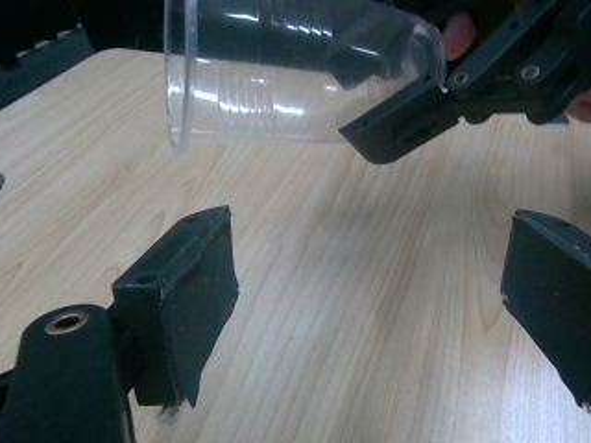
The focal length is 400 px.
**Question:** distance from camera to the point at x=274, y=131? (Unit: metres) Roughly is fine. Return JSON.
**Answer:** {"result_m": 0.14}

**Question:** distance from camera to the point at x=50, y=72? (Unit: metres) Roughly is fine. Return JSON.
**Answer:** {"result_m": 1.95}

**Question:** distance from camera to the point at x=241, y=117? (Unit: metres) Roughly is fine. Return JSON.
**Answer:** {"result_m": 0.13}

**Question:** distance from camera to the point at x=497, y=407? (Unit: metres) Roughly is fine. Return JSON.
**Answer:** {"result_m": 0.18}

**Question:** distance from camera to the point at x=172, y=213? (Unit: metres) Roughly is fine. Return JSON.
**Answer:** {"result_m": 0.29}

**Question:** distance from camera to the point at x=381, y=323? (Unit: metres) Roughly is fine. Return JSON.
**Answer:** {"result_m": 0.21}

